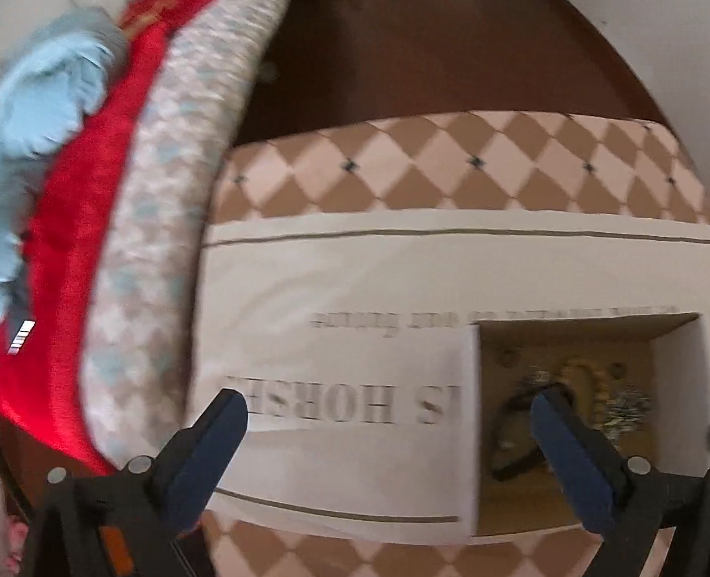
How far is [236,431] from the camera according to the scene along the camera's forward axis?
10.2 centimetres

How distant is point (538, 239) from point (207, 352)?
30.1cm

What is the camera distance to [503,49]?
39.47 inches

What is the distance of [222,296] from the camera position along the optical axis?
0.973 ft

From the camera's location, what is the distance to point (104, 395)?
267mm

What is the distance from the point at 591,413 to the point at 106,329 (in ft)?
1.456

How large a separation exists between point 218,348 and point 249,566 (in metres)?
0.193

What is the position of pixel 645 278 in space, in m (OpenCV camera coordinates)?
(0.257, -0.010, 0.227)

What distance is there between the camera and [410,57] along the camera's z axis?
41.19 inches

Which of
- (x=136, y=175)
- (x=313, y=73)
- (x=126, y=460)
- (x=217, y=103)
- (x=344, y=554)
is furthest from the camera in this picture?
(x=313, y=73)

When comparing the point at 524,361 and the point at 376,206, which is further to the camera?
the point at 376,206

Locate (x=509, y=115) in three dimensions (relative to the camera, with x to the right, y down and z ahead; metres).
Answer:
(0.162, -0.188, 0.310)

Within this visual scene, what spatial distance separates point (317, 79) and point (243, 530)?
1.270 meters

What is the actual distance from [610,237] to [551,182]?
0.251 feet

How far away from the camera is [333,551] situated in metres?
0.206

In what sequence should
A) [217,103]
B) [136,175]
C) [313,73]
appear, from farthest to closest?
[313,73] > [217,103] > [136,175]

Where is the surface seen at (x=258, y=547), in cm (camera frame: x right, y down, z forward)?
(-8.4, 20.8, 21.5)

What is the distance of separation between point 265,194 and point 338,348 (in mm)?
172

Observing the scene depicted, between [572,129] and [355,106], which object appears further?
[355,106]

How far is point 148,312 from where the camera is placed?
0.318 metres

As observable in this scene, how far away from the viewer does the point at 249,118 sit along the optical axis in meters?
1.051

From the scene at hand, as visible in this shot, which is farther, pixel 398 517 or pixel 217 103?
pixel 217 103

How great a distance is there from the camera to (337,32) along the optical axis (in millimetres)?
1190
